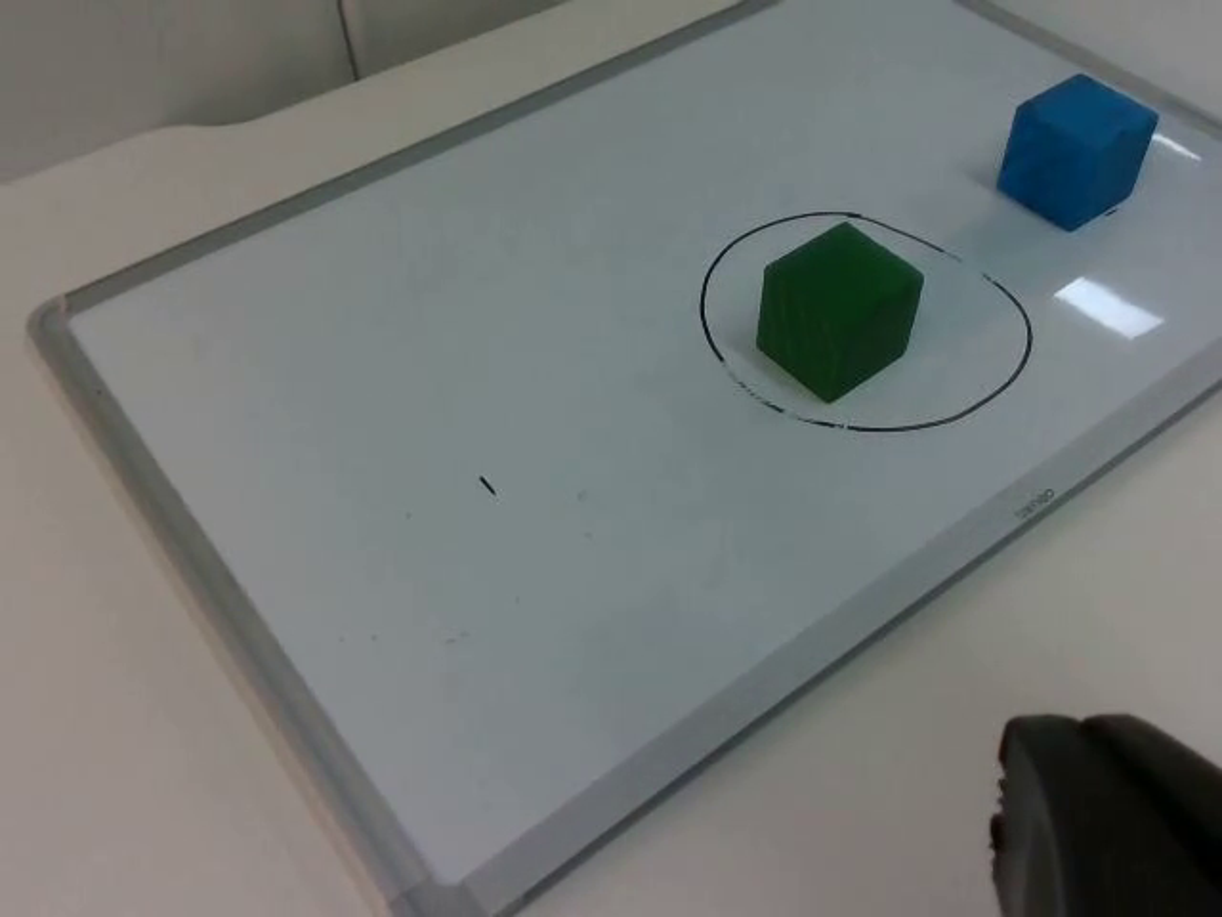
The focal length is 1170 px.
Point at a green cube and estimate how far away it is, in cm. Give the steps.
Pixel: (839, 310)
Endpoints: (786, 369), (885, 248)
Size in pixels = √((885 − 786)² + (369 − 248)²) = 156 px
Actual size ≈ 6.8 cm
Distance from the camera = focal length × actual size / size in pixels = 1170 × 6.8 / 156 = 51.0 cm
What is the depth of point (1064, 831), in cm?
9.4
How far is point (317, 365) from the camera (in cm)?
55.5
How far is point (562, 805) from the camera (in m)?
0.406
